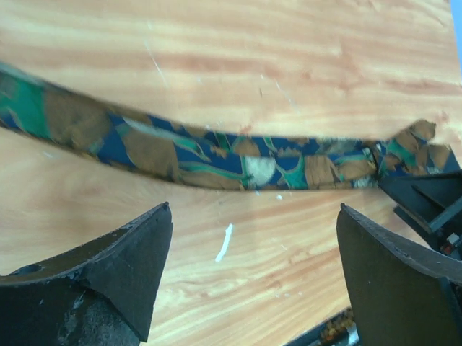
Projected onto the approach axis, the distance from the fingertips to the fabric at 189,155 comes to 93 millimeters.
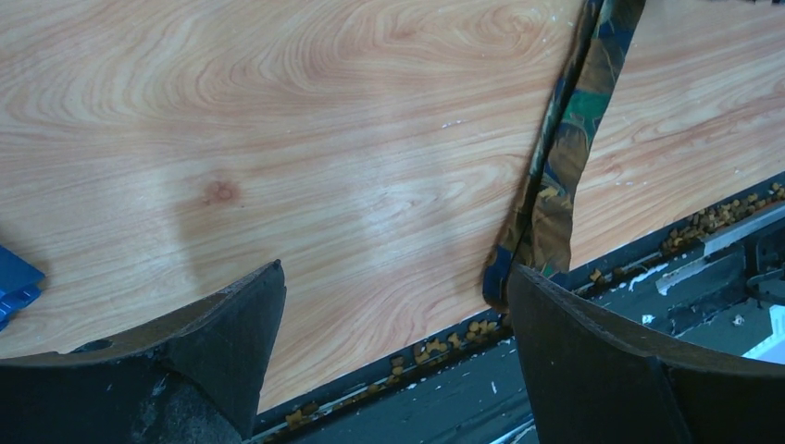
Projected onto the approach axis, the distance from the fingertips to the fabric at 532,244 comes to 66 millimeters.
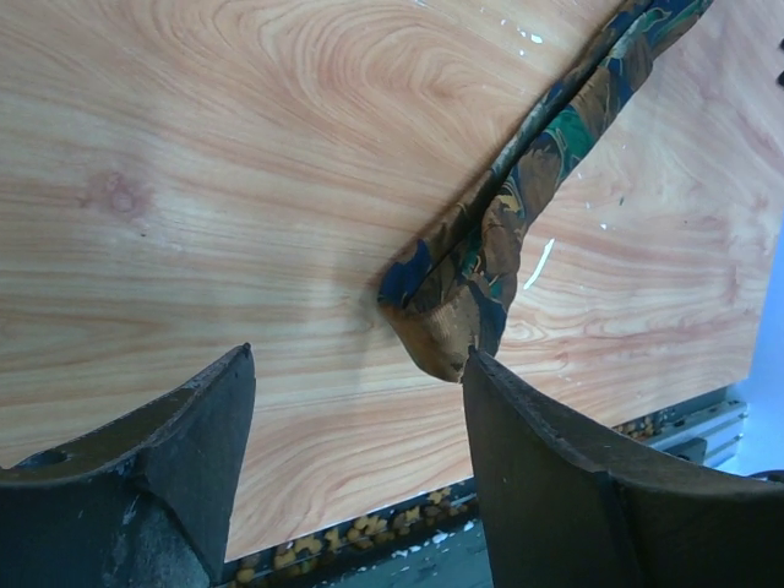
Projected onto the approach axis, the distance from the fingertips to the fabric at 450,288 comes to 39 millimeters.
